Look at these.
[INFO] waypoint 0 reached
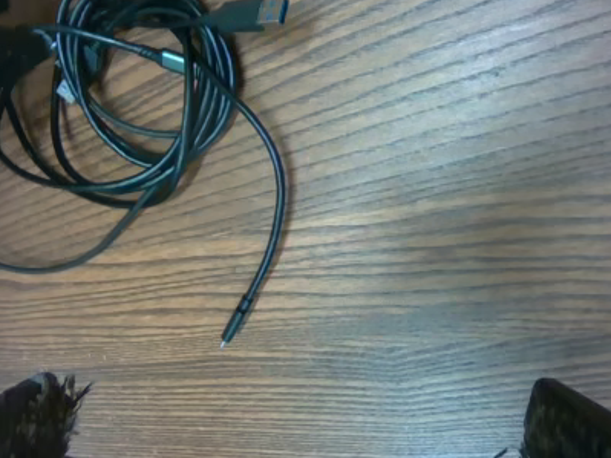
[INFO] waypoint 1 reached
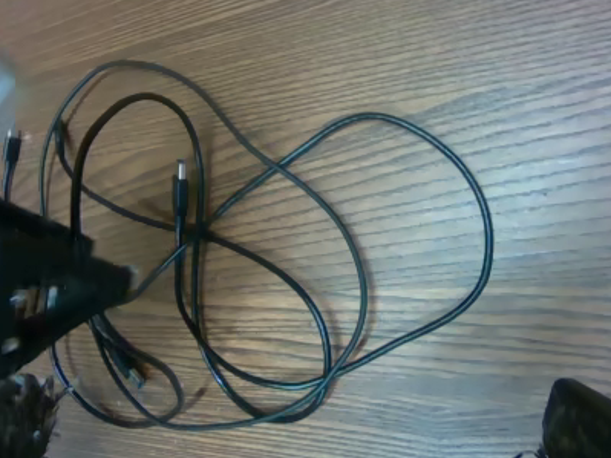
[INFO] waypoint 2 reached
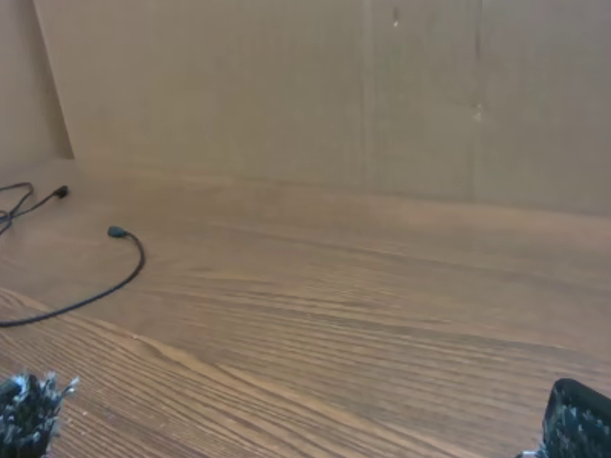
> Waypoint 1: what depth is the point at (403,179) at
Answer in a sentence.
The camera is 32.3 centimeters from the point at (403,179).
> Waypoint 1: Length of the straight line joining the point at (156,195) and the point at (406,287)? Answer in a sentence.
I'd say 21.2 centimeters.
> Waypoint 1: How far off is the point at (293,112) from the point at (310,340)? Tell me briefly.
Straight line: 16.1 centimeters.
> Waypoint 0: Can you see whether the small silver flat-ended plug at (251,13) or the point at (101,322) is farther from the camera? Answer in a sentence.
The point at (101,322) is further away.
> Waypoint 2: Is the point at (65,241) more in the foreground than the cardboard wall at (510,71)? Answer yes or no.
No
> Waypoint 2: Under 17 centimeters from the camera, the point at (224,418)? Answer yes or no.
No
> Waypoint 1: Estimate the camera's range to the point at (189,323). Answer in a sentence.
It's roughly 37.9 centimeters from the lens.
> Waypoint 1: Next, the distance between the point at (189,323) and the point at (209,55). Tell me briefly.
Somewhere around 20.9 centimeters.
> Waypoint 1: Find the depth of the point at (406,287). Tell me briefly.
Roughly 31.9 centimeters from the viewpoint.
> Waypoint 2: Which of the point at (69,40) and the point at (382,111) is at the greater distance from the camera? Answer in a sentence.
I'd go with the point at (69,40).
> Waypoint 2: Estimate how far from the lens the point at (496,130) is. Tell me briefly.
58.4 centimeters, roughly.
